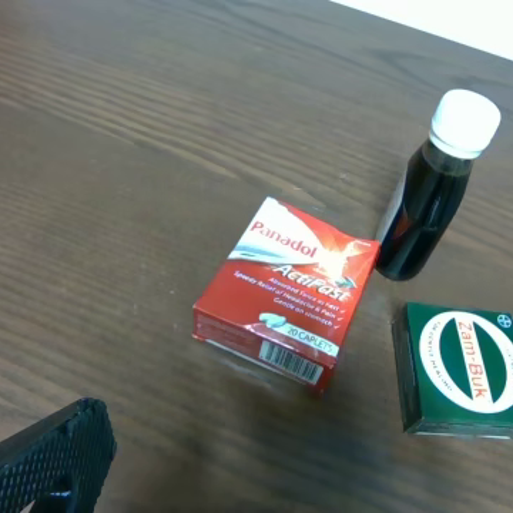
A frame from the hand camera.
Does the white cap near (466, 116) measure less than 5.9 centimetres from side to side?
yes
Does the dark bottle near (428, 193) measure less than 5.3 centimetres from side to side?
yes
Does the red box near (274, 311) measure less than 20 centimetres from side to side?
yes
